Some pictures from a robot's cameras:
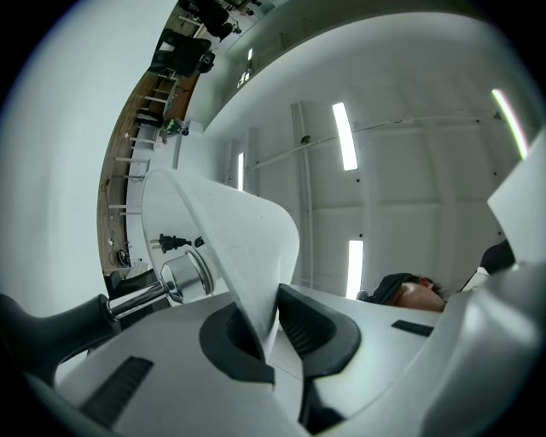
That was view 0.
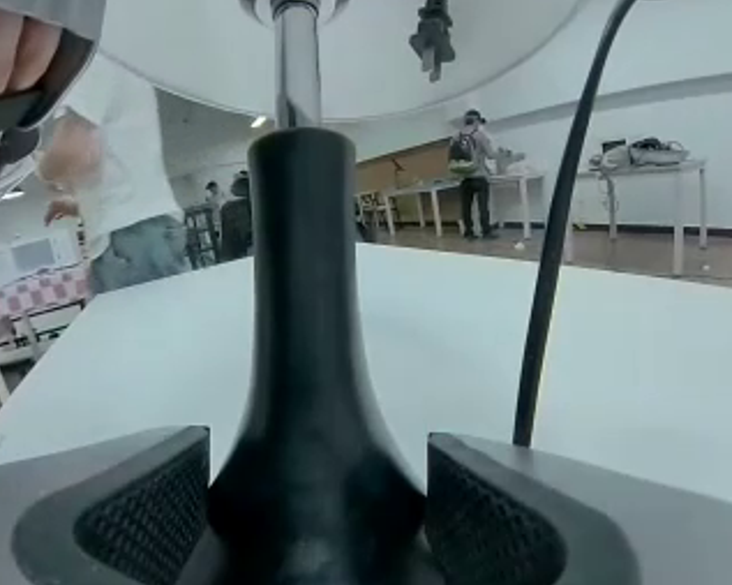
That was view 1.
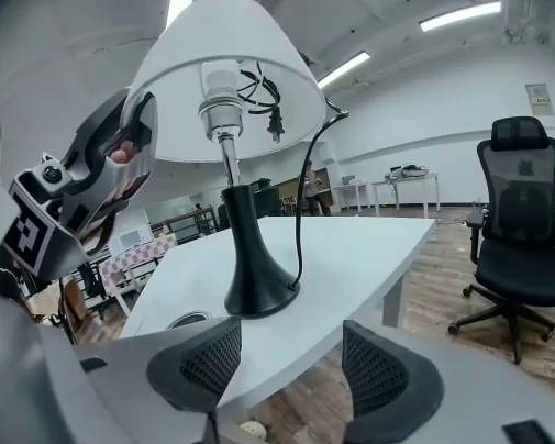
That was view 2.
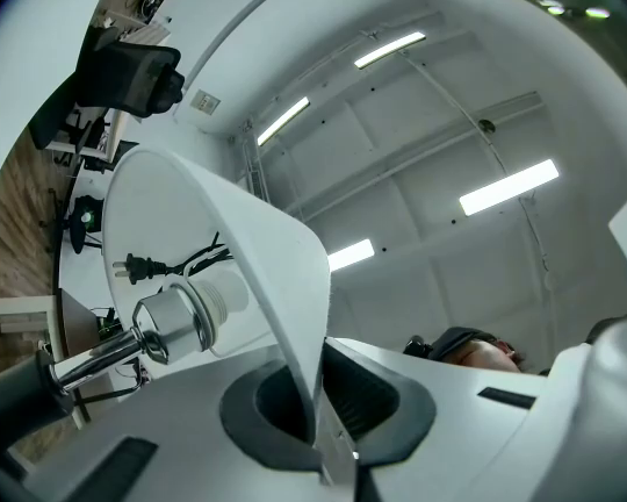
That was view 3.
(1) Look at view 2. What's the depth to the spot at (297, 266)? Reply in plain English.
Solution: In camera coordinates, the spot at (297, 266) has a depth of 27 cm.
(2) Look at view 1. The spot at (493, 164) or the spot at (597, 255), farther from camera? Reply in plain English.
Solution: Looking at the spot at (493, 164) and the spot at (597, 255), the one further back is the spot at (493, 164).
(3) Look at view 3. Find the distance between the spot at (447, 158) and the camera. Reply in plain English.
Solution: The range from the camera to the spot at (447, 158) is 200 cm.
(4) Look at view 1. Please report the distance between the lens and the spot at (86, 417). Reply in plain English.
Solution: Relative to the camera, the spot at (86, 417) sits at a depth of 22 cm.
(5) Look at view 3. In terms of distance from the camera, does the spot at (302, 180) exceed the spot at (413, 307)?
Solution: Yes.
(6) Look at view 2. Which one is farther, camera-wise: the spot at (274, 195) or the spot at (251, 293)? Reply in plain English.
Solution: Of the spot at (274, 195) and the spot at (251, 293), the more distant from the viewpoint is the spot at (274, 195).
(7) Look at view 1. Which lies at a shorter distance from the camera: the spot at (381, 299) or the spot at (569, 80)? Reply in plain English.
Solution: Between the spot at (381, 299) and the spot at (569, 80), the one that comes first in depth is the spot at (381, 299).
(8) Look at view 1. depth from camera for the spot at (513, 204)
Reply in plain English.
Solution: Along the camera's viewing axis, the spot at (513, 204) is 440 cm out.
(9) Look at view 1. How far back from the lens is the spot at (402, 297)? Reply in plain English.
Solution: In camera coordinates, the spot at (402, 297) has a depth of 41 cm.
